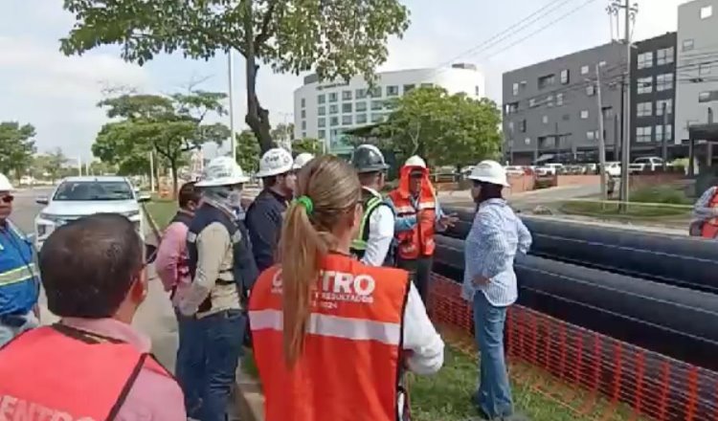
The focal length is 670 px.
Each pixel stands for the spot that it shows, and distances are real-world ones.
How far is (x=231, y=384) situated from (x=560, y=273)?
294 cm

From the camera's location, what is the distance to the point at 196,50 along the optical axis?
8086 mm

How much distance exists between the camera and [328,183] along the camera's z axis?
6.74ft

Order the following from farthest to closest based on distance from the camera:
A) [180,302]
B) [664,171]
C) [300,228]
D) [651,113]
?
[651,113] → [664,171] → [180,302] → [300,228]

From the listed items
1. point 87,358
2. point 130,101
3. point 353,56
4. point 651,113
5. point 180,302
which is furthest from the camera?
point 651,113

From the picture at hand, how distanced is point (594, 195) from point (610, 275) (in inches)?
1259

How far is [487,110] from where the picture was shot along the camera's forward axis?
4509 centimetres

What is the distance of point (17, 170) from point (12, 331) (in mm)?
66533

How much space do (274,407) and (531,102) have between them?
80.2 meters

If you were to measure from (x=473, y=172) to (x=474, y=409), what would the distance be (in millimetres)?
1510

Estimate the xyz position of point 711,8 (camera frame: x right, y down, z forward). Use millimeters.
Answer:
(28496, -16355, 54438)

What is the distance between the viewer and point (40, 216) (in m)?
11.8

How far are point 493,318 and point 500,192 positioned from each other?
77 cm

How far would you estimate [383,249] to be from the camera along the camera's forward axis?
3.78 metres

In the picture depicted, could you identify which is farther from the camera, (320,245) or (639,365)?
(639,365)

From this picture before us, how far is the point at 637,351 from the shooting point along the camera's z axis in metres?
4.56

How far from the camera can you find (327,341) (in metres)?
1.95

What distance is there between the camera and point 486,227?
13.3ft

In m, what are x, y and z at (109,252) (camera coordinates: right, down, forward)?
(-0.55, 0.09, 1.50)

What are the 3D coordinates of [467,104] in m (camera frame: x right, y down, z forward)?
(7.15, -6.97, 44.38)

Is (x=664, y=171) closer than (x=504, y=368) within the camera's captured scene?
No

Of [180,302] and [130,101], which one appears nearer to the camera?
[180,302]

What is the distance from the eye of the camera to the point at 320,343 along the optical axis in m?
1.97
